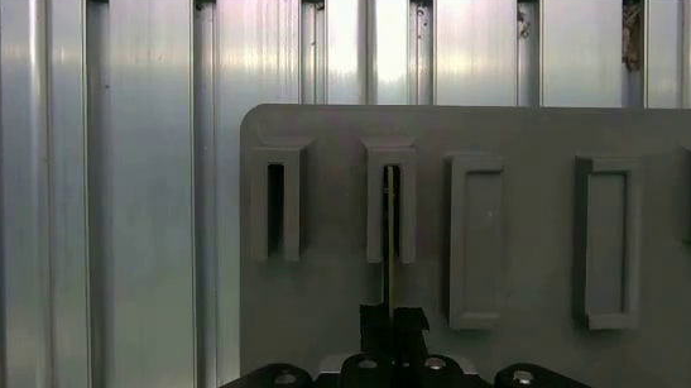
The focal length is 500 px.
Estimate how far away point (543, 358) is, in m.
0.179
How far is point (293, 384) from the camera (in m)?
0.101
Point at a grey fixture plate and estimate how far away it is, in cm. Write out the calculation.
Location: (545, 248)
Endpoints: (241, 256), (688, 262)
Apparent size = √((688 - 241)² + (262 - 256)²) = 447 px
Actual size ≈ 16.1 cm
Distance from the camera = focal length · actual size / apparent size = 500 · 16.1 / 447 = 18.0 cm
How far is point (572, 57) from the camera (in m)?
0.185
